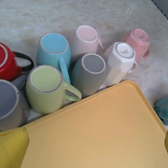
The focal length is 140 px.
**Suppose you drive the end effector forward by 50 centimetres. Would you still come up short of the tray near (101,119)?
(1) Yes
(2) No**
(2)

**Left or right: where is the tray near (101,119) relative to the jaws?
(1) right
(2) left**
(1)

